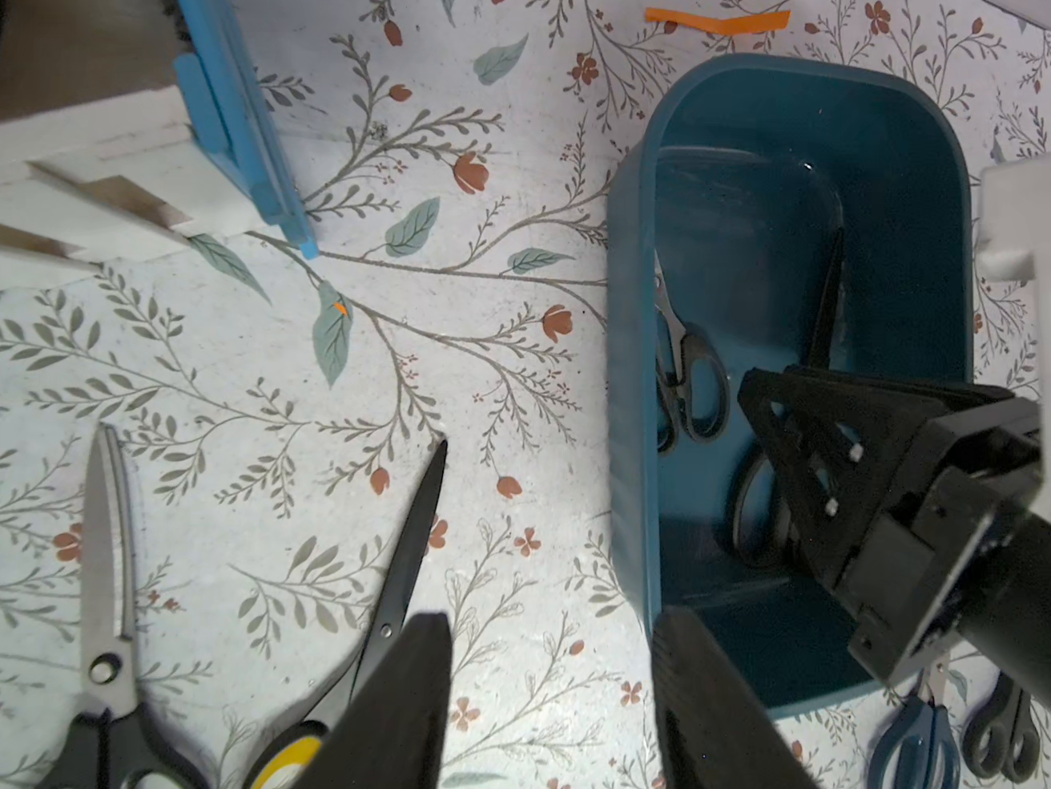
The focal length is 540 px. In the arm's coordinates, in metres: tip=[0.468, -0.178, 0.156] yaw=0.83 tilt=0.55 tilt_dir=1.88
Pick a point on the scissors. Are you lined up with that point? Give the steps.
Scissors: pixel (114, 745)
Going straight down, the gripper lands at: (469, 455)
Offset right in the image ≈ -0.130 m
Offset up in the image ≈ -0.089 m
Image right, in the arm's axes = (cos(yaw), sin(yaw)) = (cos(0.83), sin(0.83)) = (0.675, 0.738)
Image up, in the arm's axes = (-sin(yaw), cos(yaw)) = (-0.738, 0.675)
Move = offset right * image right + offset up * image up = -0.130 * (0.675, 0.738) + (-0.089) * (-0.738, 0.675) = (-0.022, -0.156) m
New position = tip + move = (0.468, -0.178) + (-0.022, -0.156) = (0.446, -0.334) m
Length of the move = sqrt((-0.022)^2 + (-0.156)^2) = 0.158 m
Lined up (within 0.02 m)? 0.158 >= 0.02, so no
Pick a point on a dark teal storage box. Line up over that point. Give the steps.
Dark teal storage box: pixel (787, 150)
Going straight down, the gripper lands at: (469, 455)
Offset right in the image ≈ 0.165 m
Offset up in the image ≈ 0.143 m
Image right, in the arm's axes = (cos(yaw), sin(yaw)) = (cos(0.83), sin(0.83)) = (0.675, 0.738)
Image up, in the arm's axes = (-sin(yaw), cos(yaw)) = (-0.738, 0.675)
Move = offset right * image right + offset up * image up = 0.165 * (0.675, 0.738) + 0.143 * (-0.738, 0.675) = (0.006, 0.218) m
New position = tip + move = (0.468, -0.178) + (0.006, 0.218) = (0.474, 0.040) m
Length of the move = sqrt(0.006^2 + 0.218^2) = 0.218 m
Lined up already (within 0.02 m)? 0.218 >= 0.02, so no
